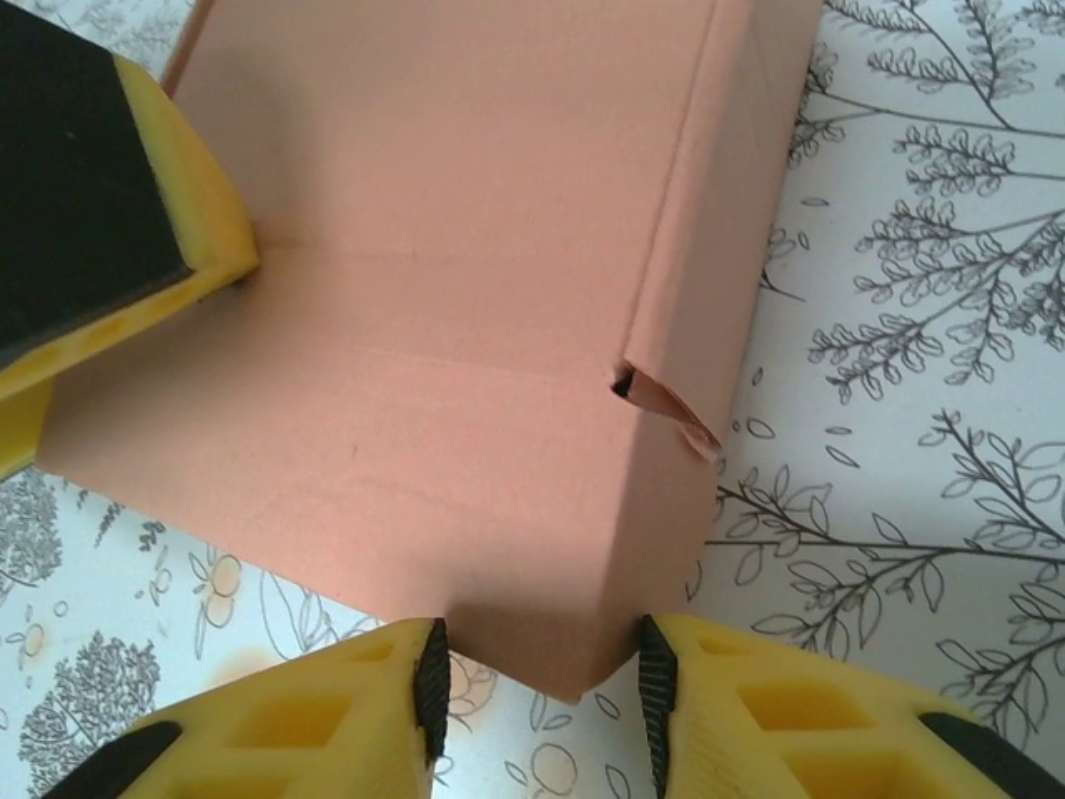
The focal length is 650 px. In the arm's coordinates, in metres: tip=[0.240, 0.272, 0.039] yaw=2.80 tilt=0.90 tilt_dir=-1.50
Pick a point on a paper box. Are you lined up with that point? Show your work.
Paper box: at (511, 198)
Where the gripper would land, going straight down: (545, 646)
Gap right in the picture ~ 0.003 m
Gap up in the picture ~ 0.065 m
Picture right, in the arm's axes = (cos(yaw), sin(yaw)) = (cos(2.80), sin(2.80)) = (-0.942, 0.335)
Picture up, in the arm's axes = (-sin(yaw), cos(yaw)) = (-0.335, -0.942)
Move = gap right * picture right + gap up * picture up = 0.003 * (-0.942, 0.335) + 0.065 * (-0.335, -0.942) = (-0.025, -0.060) m
Goal = tip + move = (0.240, 0.272) + (-0.025, -0.060) = (0.215, 0.212) m
Distance to move = sqrt((-0.025)**2 + (-0.060)**2) = 0.065 m
Lined up (within 0.02 m)? 0.065 >= 0.02, so no
